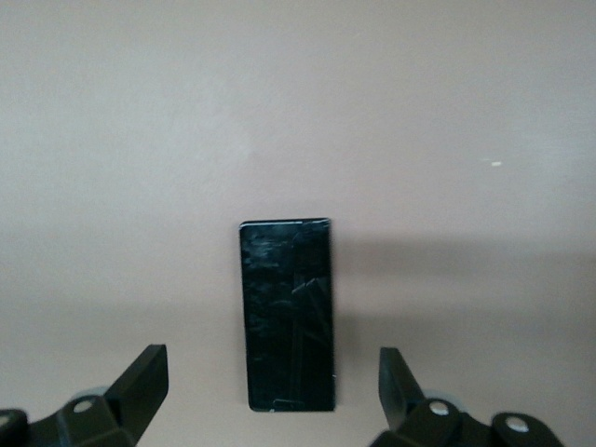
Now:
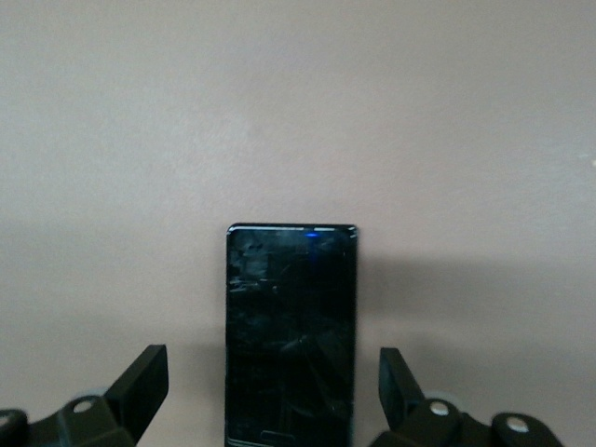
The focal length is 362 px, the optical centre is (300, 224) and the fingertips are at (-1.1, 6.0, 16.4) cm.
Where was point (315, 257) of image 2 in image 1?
[300, 242]
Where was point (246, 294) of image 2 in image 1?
[255, 270]
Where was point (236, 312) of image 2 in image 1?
[249, 283]
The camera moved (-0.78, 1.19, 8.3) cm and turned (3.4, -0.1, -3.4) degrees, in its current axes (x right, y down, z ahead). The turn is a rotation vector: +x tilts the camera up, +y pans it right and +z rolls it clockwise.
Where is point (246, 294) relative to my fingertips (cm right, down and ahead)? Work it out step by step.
Same point in image 1: (255, 270)
Lens distortion: small
Without the rotation = (255, 270) rotated by (-3.4, 0.1, 3.4) degrees = (252, 289)
Disparity in x = 252 - 246 = 6 px, too small to triangulate
Depth: about 19.8 cm
Right of the camera = (x - centre x) * depth / focal length = (246 - 300) * 19.8 / 362 = -3.0 cm
Down from the camera = (y - centre y) * depth / focal length = (294 - 224) * 19.8 / 362 = 3.8 cm
From the fingertips = (right, down, depth) - fingertips = (-3.0, 3.8, 19.8) - (-1.1, 6.0, 16.4) = (-1.9, -2.2, 3.4) cm
Between the fingers? no
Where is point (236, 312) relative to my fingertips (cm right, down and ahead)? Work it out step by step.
Same point in image 1: (249, 283)
Lens distortion: small, but the shift is too small to rely on once the turn is undone
Depth: about 19.8 cm
Right of the camera = (x - centre x) * depth / focal length = (236 - 300) * 19.8 / 362 = -3.5 cm
Down from the camera = (y - centre y) * depth / focal length = (312 - 224) * 19.8 / 362 = 4.8 cm
From the fingertips = (right, down, depth) - fingertips = (-3.5, 4.8, 19.8) - (-1.1, 6.0, 16.4) = (-2.4, -1.2, 3.4) cm
Between the fingers? no
